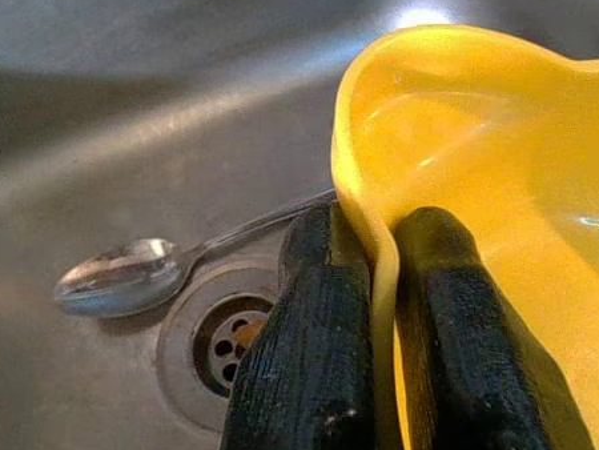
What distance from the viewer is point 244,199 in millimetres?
294

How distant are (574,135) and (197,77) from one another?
0.750 feet

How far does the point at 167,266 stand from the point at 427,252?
0.718 feet

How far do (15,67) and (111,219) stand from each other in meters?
0.091

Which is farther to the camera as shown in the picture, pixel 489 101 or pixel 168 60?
pixel 168 60

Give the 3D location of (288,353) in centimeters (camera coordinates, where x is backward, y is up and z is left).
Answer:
(-6.4, -1.5, 0.1)

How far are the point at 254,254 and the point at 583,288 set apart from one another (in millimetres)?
182

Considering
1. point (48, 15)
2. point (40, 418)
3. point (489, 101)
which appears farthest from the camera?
point (40, 418)

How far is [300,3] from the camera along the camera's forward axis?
275 millimetres

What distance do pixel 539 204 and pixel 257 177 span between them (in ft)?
0.623

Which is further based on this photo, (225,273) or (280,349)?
(225,273)

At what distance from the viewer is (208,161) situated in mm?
306

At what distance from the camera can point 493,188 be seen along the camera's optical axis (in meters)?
0.123

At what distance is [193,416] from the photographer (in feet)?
0.849

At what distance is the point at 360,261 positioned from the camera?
0.079 meters

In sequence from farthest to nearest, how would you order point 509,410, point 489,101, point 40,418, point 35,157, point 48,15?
point 35,157, point 40,418, point 48,15, point 489,101, point 509,410

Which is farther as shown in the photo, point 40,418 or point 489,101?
point 40,418

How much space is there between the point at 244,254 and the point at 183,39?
117 mm

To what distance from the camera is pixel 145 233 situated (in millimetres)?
298

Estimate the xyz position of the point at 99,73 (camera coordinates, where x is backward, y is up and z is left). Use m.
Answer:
(-0.283, 0.080, 0.105)

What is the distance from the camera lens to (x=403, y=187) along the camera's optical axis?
115 millimetres

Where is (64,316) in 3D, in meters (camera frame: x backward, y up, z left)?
(-0.296, -0.048, 0.125)

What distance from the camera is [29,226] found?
31.5 centimetres
